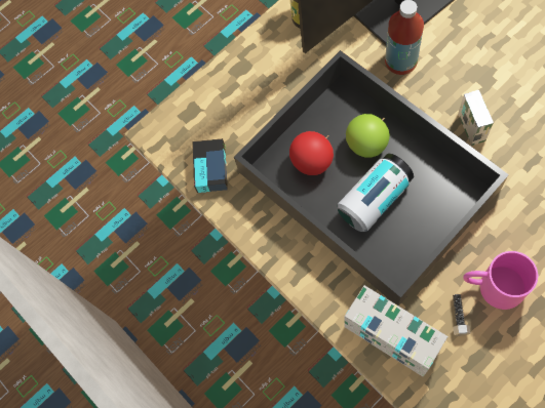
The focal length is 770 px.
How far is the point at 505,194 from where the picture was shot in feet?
4.748

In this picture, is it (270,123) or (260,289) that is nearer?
(270,123)

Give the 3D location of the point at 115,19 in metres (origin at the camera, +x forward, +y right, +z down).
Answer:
(2.655, -0.541, -0.635)

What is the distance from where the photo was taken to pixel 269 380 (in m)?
2.193

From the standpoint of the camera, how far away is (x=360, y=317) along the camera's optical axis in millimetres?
1296

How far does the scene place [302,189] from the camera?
148.2 cm

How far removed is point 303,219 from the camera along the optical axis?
55.68 inches

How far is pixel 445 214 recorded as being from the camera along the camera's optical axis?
4.725ft

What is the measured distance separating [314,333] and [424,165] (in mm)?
890

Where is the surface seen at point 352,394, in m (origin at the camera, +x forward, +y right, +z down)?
(2.161, 0.223, 0.531)

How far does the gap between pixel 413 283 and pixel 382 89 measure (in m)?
0.383

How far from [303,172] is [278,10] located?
1.288ft

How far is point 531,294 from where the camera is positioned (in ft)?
4.525

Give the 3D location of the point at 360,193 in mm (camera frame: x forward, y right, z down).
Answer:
(1393, 159, -19)

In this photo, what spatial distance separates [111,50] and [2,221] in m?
0.676

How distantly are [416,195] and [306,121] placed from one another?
0.262 meters

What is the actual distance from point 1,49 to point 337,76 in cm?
155.6

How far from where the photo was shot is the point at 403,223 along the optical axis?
144.1cm

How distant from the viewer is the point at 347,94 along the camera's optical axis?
5.062 feet

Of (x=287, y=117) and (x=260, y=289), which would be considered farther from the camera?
(x=260, y=289)
